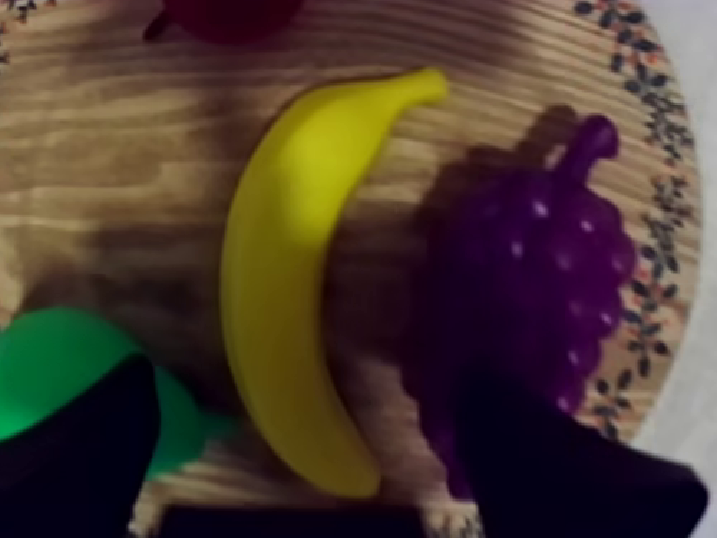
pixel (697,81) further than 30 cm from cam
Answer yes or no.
No
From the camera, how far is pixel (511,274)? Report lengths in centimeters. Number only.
14.7
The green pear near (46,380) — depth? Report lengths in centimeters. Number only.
14.4
